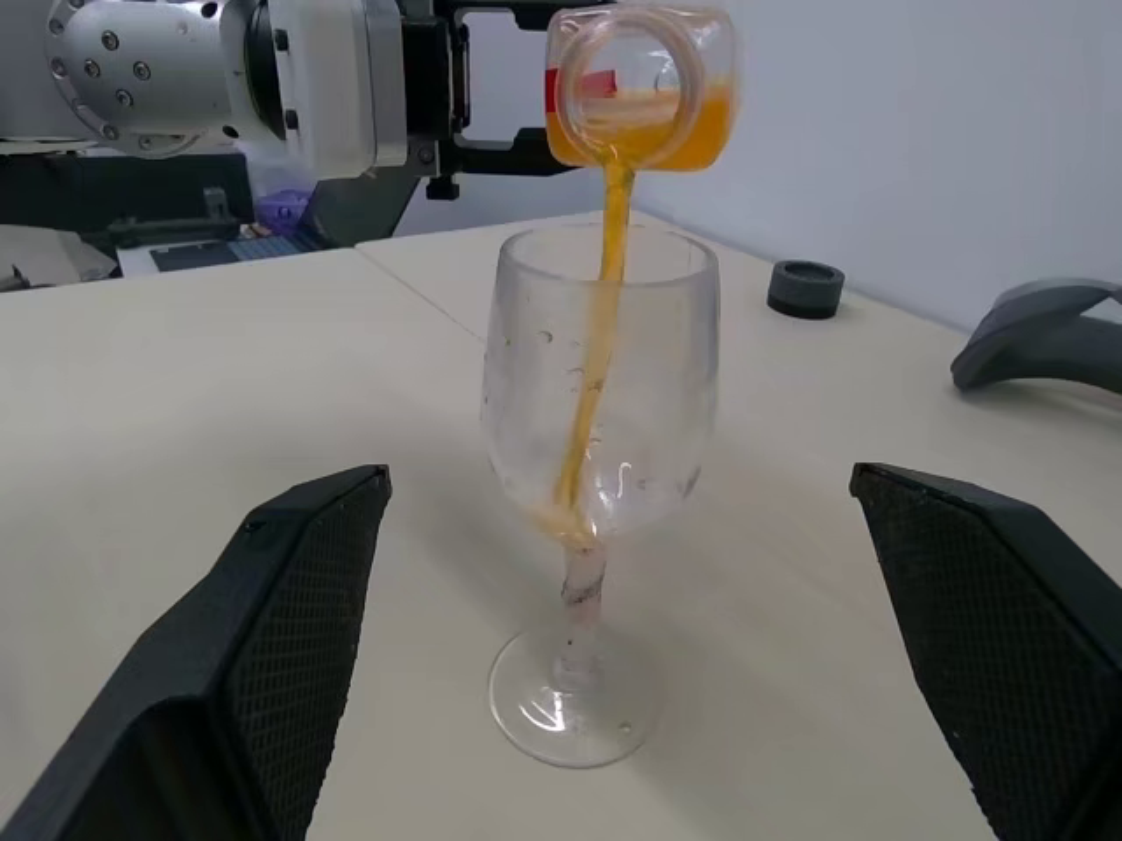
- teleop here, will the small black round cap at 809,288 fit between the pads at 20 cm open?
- Yes.
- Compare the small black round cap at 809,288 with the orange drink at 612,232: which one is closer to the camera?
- The orange drink.
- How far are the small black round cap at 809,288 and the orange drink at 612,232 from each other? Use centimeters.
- 51 cm.
